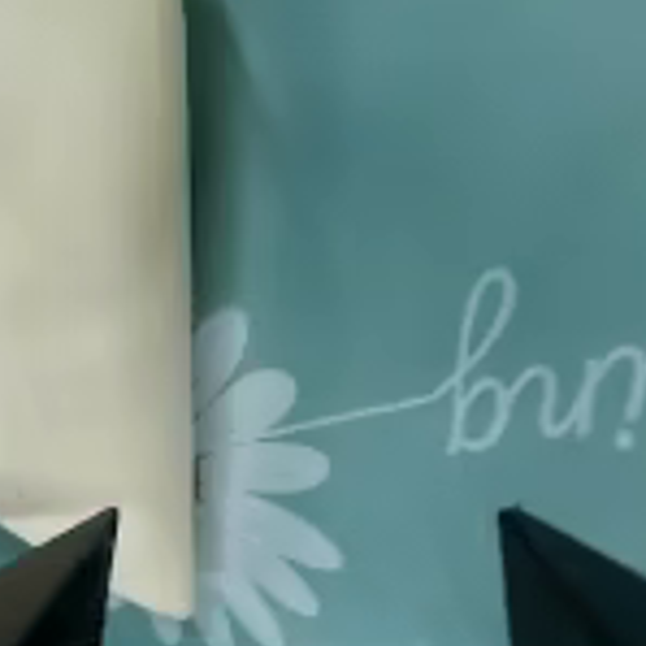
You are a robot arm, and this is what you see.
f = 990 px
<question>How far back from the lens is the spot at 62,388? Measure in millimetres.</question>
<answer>~262 mm</answer>
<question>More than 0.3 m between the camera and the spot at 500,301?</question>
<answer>no</answer>
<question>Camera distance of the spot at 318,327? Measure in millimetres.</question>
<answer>~227 mm</answer>
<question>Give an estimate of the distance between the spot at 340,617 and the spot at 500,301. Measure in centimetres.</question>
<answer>~9.6 cm</answer>
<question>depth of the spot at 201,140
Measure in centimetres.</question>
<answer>~23.3 cm</answer>
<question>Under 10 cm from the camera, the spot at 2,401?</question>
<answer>no</answer>
